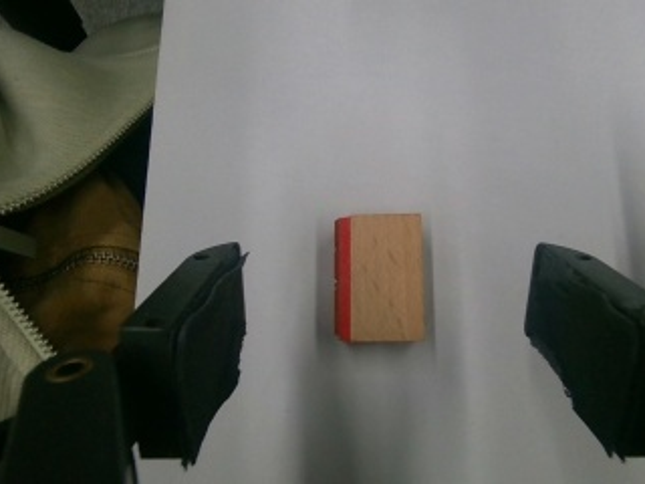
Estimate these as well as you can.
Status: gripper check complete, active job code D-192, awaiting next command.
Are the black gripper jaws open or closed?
Open
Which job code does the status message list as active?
The active job code is D-192.
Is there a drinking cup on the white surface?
No, there is no drinking cup on the white surface.
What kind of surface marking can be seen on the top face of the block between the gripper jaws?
It has a natural wood grain with small darker flecks.
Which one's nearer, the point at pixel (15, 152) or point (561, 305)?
point (561, 305)
